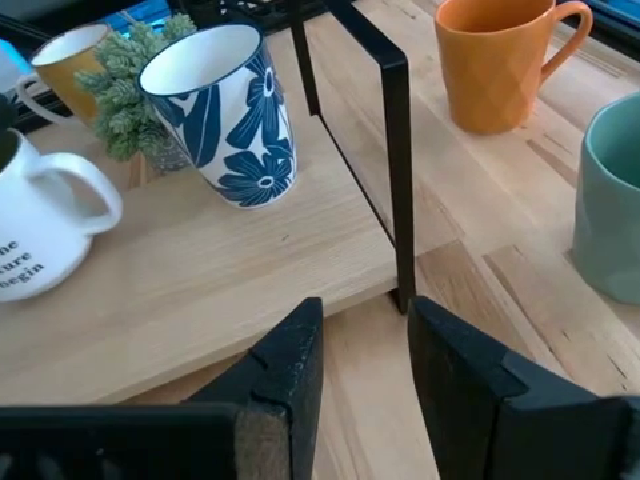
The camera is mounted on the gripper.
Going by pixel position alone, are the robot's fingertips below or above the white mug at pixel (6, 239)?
Below
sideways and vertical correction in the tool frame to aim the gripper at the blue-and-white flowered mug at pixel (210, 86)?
Left: 77 millimetres, then up: 51 millimetres
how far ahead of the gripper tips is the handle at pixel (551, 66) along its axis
298 millimetres
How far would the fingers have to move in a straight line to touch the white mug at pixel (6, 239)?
271 millimetres
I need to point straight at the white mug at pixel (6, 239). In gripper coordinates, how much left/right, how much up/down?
Left: 216 millimetres, then down: 40 millimetres
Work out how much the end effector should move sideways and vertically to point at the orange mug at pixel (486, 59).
Right: 109 millimetres, then up: 69 millimetres
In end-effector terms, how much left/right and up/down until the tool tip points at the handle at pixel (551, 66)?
Right: 179 millimetres, then up: 66 millimetres
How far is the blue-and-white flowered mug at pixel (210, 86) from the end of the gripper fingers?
187 millimetres
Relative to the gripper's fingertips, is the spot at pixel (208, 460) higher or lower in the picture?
Lower
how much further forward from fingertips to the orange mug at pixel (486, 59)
258 millimetres
